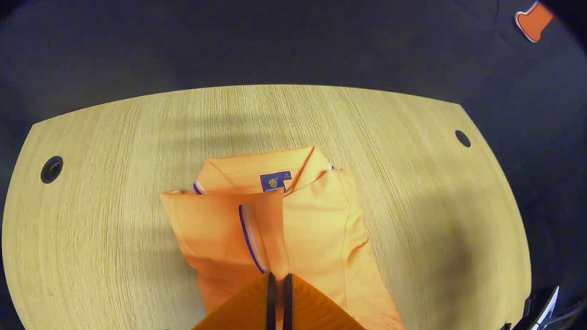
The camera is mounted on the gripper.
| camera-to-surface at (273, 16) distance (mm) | 237 |
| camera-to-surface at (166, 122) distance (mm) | 319 |
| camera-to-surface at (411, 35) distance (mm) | 297 |
